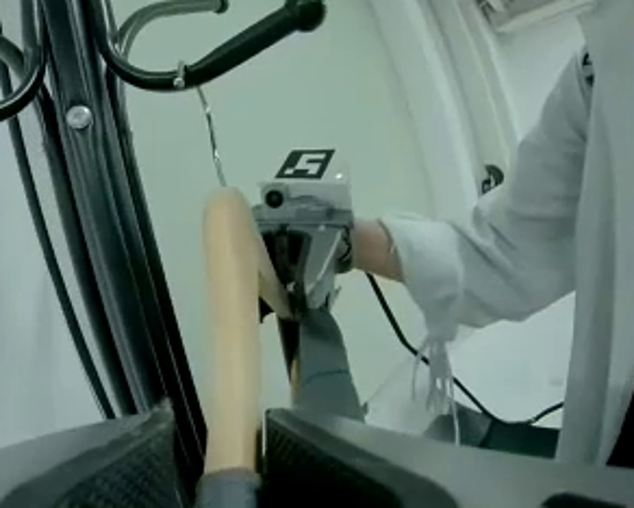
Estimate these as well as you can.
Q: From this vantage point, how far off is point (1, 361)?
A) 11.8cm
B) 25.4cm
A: B) 25.4cm
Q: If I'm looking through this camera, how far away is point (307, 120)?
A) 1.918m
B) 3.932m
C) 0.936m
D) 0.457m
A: C) 0.936m
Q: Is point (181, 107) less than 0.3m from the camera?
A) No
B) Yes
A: A) No
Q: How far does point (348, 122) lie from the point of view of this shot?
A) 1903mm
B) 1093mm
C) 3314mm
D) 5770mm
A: B) 1093mm
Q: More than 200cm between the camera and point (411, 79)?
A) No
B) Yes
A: A) No
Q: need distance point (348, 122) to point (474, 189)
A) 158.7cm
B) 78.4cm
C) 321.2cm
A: B) 78.4cm
